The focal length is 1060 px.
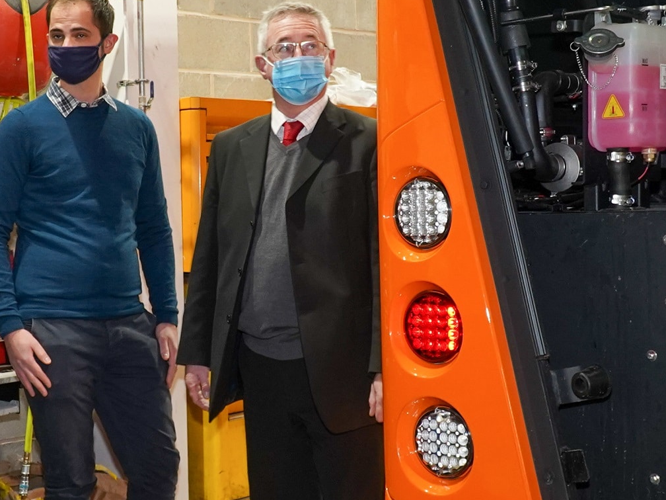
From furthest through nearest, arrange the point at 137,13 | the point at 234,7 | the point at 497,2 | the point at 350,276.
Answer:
the point at 234,7
the point at 137,13
the point at 350,276
the point at 497,2

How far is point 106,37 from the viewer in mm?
3388

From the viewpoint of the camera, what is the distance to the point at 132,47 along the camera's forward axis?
14.2 feet

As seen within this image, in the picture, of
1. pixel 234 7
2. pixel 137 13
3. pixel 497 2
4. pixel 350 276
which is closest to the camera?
pixel 497 2

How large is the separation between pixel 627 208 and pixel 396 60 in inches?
20.5

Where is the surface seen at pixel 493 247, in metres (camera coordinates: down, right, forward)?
(-0.01, 0.29, 2.03)

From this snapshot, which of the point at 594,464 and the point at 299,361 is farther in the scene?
the point at 299,361

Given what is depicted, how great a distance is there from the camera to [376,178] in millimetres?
2550

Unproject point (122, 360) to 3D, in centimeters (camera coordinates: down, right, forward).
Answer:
(35, -66, 330)

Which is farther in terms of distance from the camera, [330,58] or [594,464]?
[330,58]

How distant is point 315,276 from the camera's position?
2.82 m

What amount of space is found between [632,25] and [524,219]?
1.41 feet

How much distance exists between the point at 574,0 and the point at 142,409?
70.2 inches

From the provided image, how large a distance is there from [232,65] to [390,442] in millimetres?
3557

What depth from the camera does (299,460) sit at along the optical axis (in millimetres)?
2983

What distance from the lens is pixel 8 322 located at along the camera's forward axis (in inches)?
124

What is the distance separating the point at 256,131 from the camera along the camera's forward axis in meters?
3.08

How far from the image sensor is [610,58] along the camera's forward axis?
2071 millimetres

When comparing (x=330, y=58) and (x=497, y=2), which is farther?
(x=330, y=58)

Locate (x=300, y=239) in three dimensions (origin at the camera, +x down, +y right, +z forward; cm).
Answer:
(-3, -9, 284)

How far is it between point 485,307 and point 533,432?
240 millimetres

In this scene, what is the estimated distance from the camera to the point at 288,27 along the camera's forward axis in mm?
2961

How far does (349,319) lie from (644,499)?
93cm
